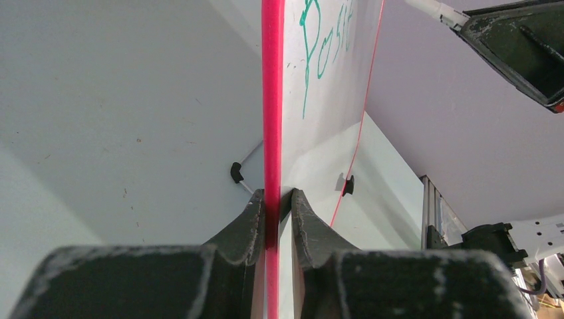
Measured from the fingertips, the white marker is 172 mm away.
